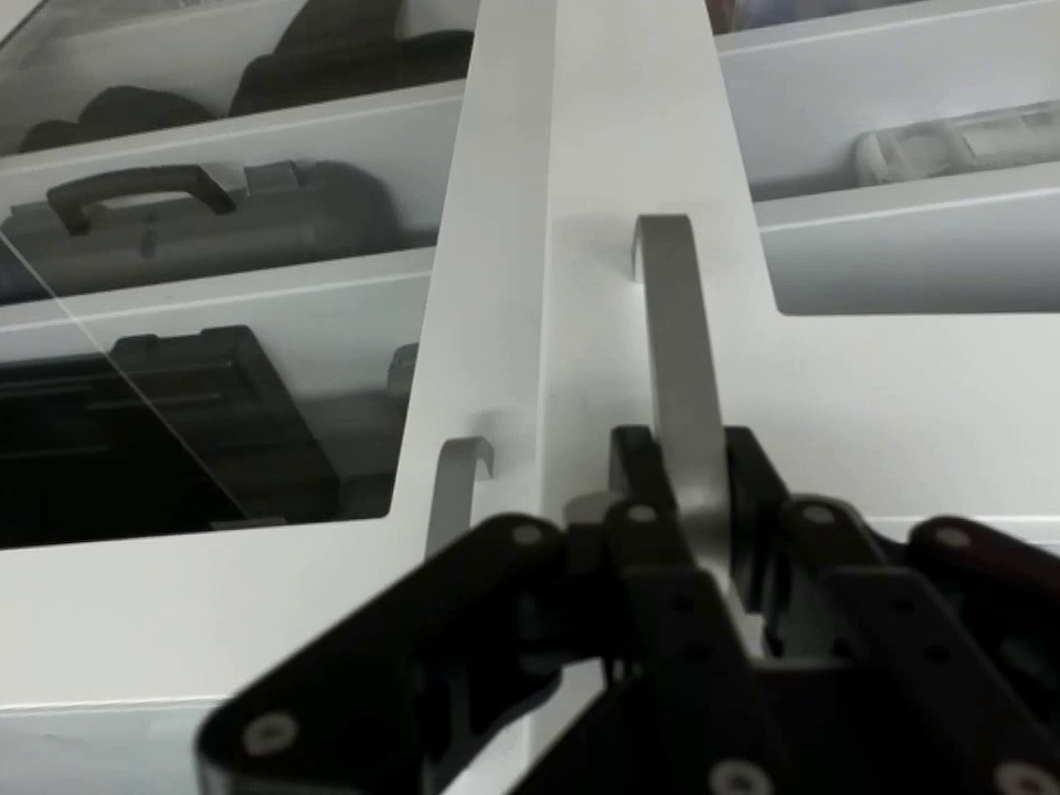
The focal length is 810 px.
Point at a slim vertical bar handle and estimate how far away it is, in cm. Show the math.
Location: (680, 341)
Edges: (653, 406), (717, 397)
Apparent size = sqrt((717 - 653)**2 + (406 - 397)**2) = 65 px
Actual size ~ 1.3 cm
Depth = focal length * actual size / apparent size = 810 * 1.3 / 65 = 16.2 cm
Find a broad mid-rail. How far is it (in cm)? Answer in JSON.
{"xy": [1031, 420], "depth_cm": 19.4}
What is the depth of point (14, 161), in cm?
67.9
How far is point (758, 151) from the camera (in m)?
0.632
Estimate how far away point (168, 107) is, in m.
0.815
